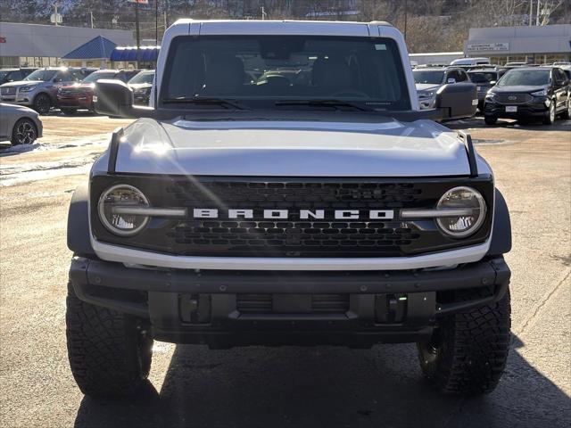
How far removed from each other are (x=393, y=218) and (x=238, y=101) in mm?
1667

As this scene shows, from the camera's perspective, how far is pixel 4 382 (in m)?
3.91

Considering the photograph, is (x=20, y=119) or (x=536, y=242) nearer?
(x=536, y=242)

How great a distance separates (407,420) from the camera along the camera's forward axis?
355 cm

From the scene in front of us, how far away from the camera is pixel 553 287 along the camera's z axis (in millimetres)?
5711

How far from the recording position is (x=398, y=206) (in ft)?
10.3

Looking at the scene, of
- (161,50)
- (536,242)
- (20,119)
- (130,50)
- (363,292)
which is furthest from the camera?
(130,50)

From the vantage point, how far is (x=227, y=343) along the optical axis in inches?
128

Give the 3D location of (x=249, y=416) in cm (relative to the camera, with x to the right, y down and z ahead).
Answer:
(-17, 97, 356)

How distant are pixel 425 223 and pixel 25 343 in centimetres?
262

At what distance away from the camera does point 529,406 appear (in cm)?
370

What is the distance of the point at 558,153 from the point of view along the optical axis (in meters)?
14.7

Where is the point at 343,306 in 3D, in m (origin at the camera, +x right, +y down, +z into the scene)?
(0.24, 0.39, 3.11)

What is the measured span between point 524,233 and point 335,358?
3.96 metres

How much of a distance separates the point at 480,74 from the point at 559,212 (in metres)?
20.0

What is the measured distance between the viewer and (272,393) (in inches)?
151

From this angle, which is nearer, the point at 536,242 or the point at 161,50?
the point at 161,50

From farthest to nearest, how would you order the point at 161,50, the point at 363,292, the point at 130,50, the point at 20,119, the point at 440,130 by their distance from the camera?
1. the point at 130,50
2. the point at 20,119
3. the point at 161,50
4. the point at 440,130
5. the point at 363,292

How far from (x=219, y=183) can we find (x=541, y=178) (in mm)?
9219

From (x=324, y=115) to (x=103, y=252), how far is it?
1.64m

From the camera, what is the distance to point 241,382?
3992 millimetres

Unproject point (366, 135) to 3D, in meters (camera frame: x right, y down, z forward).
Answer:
(0.39, -0.38, 3.61)

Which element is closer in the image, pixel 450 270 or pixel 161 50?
pixel 450 270
